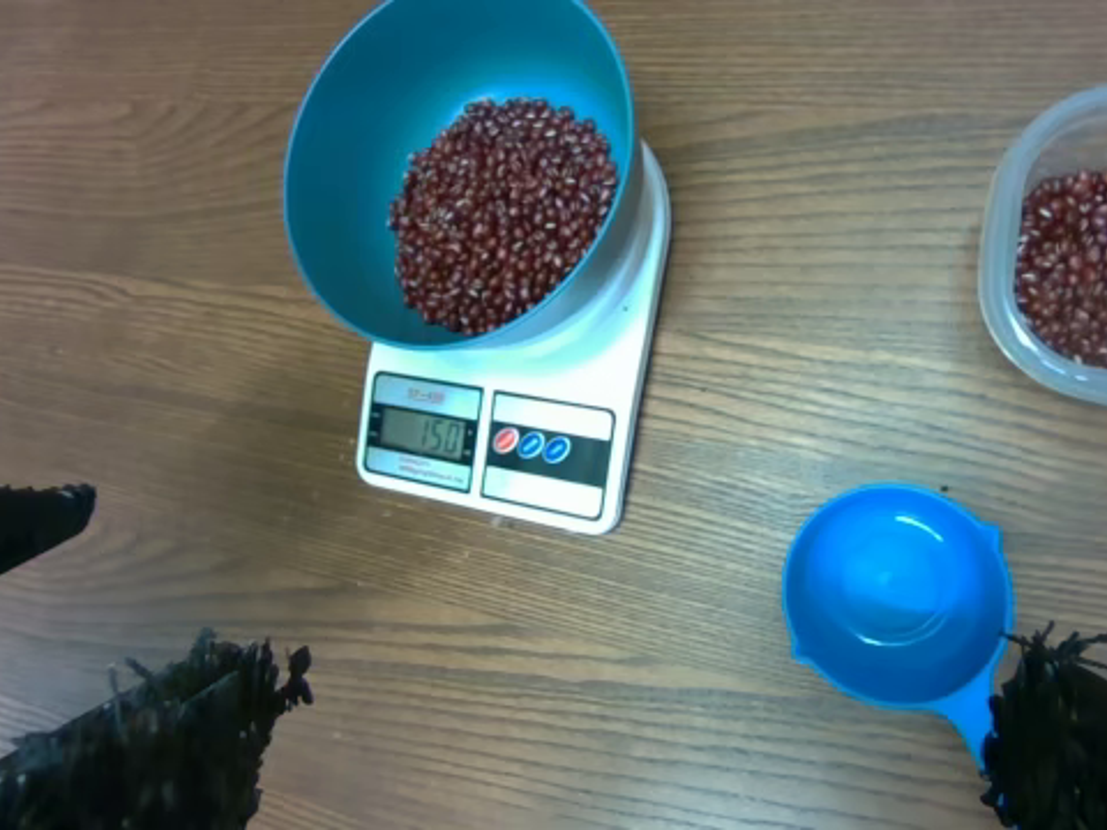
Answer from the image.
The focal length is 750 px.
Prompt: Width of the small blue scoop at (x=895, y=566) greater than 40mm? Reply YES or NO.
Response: YES

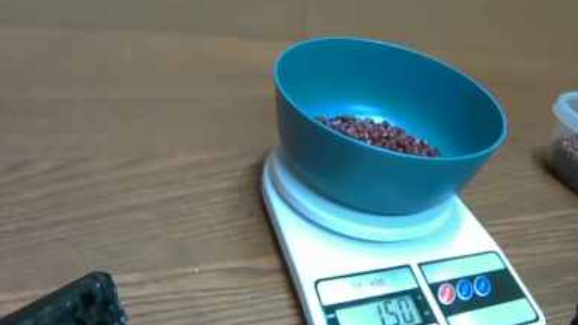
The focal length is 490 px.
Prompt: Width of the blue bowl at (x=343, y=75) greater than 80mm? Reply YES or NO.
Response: YES

